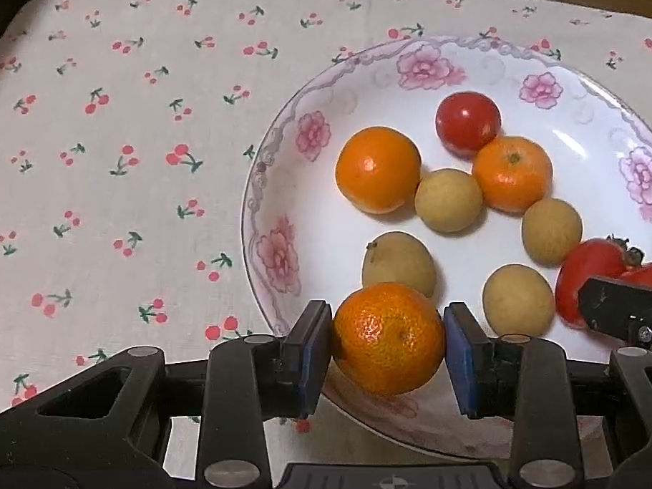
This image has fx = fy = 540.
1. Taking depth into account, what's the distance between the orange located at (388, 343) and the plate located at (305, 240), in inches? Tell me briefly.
Straight line: 3 inches.
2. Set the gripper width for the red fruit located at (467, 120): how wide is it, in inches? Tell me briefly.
Approximately 1 inch.
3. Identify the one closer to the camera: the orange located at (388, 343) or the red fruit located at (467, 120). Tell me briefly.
Pretty sure it's the orange.
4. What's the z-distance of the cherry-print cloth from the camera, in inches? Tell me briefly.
8 inches.
